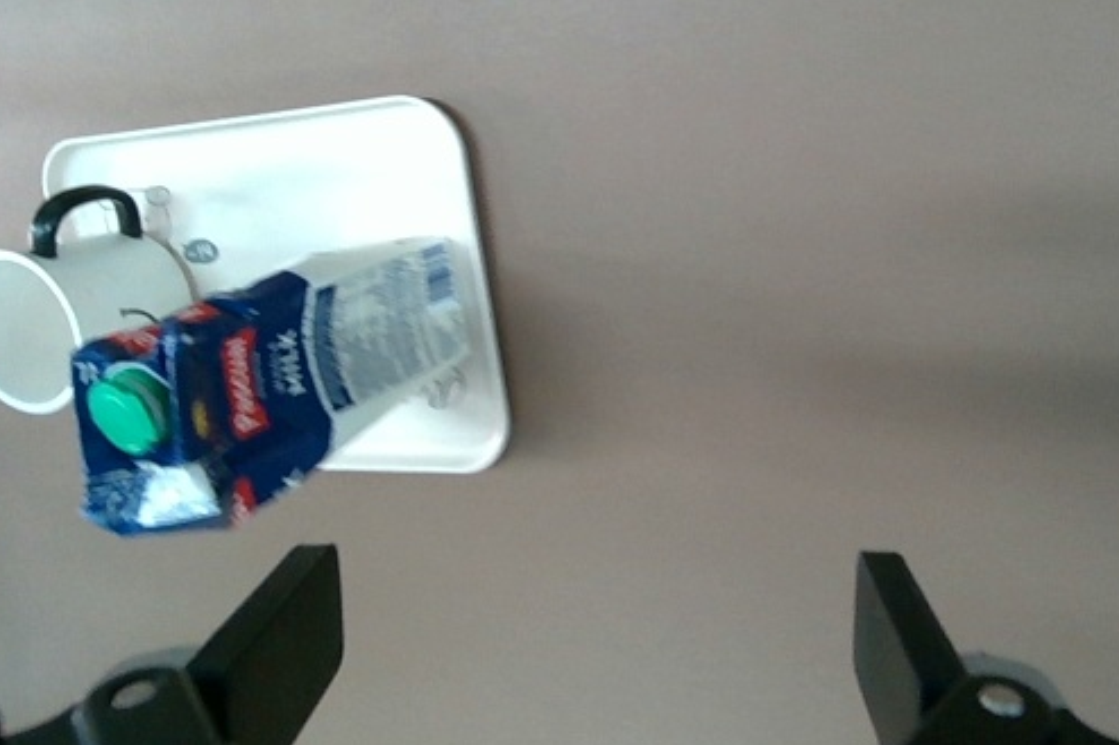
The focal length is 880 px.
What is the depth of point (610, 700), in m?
0.532
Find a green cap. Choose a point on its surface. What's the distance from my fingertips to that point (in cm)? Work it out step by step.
Where the fingertips would meet: at (607, 573), depth ~ 16.4 cm
Green cap: at (127, 404), depth ~ 32.3 cm
Ahead = object depth - fingertip depth = 32.3 - 16.4 = 15.9 cm
Right of the fingertips ~ -18.9 cm
Down from the fingertips ~ -0.4 cm
Distance = sqrt(ahead**2 + right**2 + down**2) = sqrt(15.9**2 + (-18.9)**2 + (-0.4)**2) = 24.7 cm
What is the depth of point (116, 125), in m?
0.548
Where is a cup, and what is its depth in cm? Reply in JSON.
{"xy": [28, 306], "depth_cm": 53.0}
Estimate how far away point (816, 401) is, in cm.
45.2
